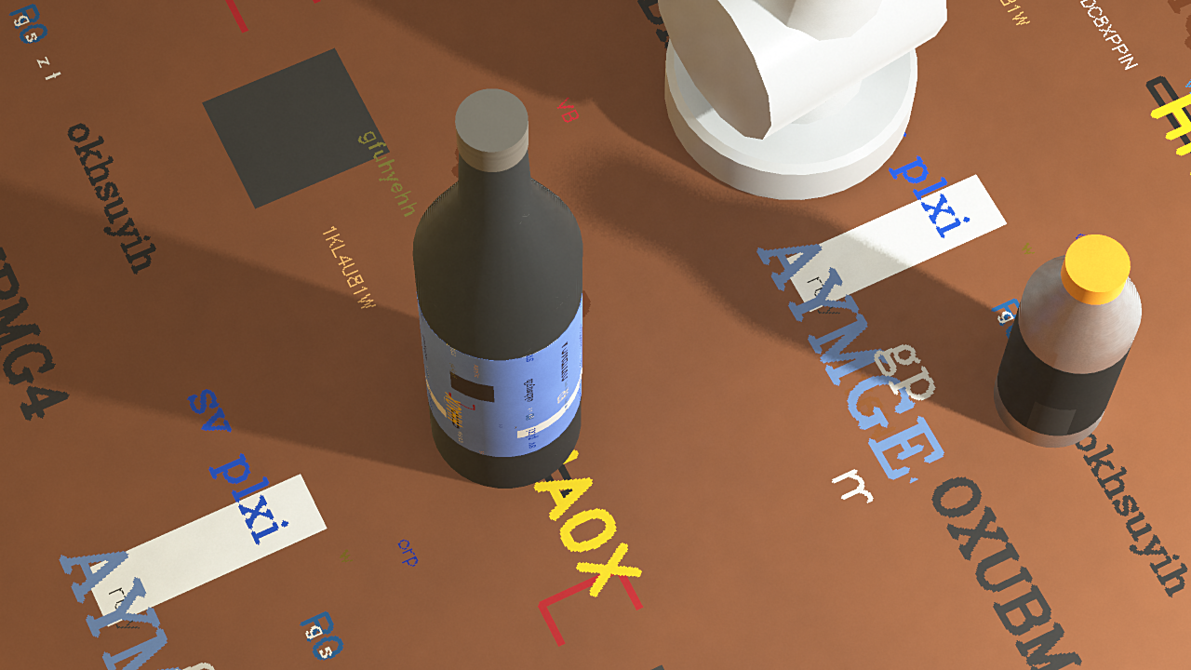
the camera and the bottle located at (500, 306) more than 0.76 metres apart?
=> Yes
Is the separation between pixel (656, 341) and the camera under 1 metre?
=> No
Give the depth of pixel (974, 395) relative to the camera.
=> Approx. 1.46 metres
Estimate how far pixel (537, 439) lies from the bottle located at (500, 306) in the physical scene.
=> Approx. 0.14 metres
At what distance from the camera does pixel (1081, 58) appear?
=> Approx. 1.55 metres
Estimate how far pixel (1081, 58) lies from pixel (974, 395) in the physical scene.
=> Approx. 0.21 metres
If I'm looking through this camera, how far away is pixel (170, 367)?
=> Approx. 1.47 metres
What's the depth to pixel (810, 613)?
=> Approx. 1.41 metres
